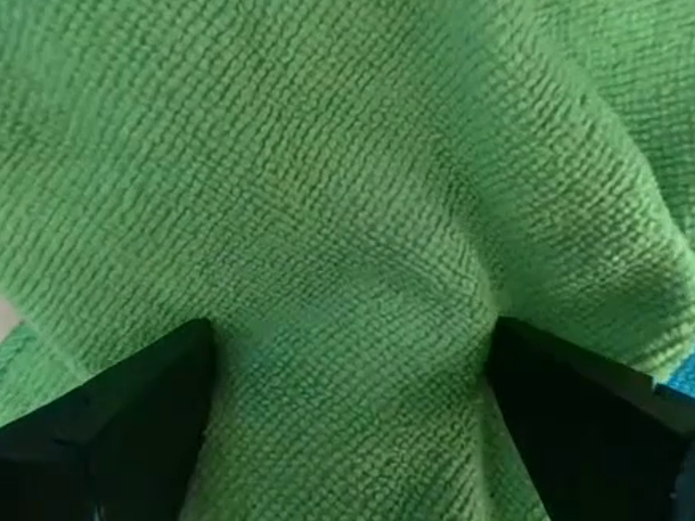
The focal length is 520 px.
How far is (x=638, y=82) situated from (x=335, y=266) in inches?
2.76

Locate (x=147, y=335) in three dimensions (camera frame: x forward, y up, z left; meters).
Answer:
(0.103, -0.015, 0.041)

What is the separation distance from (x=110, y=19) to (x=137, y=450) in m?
0.073

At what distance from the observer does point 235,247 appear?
10.0 centimetres

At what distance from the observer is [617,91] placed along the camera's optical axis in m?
0.105

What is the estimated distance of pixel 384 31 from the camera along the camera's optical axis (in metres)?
0.096

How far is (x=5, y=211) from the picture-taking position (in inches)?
3.71

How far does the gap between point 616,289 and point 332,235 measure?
5.5cm

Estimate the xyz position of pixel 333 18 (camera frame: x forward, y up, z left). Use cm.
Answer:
(9.4, 4.4, 0.3)

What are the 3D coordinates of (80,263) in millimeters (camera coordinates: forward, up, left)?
(98, -1, 53)

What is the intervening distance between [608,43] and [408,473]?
93 mm

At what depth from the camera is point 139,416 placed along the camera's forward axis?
0.068m

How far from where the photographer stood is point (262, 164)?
0.097 m

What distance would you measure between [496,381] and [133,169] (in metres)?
0.082

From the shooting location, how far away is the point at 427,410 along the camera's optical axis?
0.105 metres

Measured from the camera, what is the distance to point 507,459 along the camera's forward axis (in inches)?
4.32

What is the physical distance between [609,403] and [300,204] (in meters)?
0.060

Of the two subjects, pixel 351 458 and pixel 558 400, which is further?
pixel 351 458

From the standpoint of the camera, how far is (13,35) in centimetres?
8.8

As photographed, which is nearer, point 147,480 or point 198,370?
point 147,480
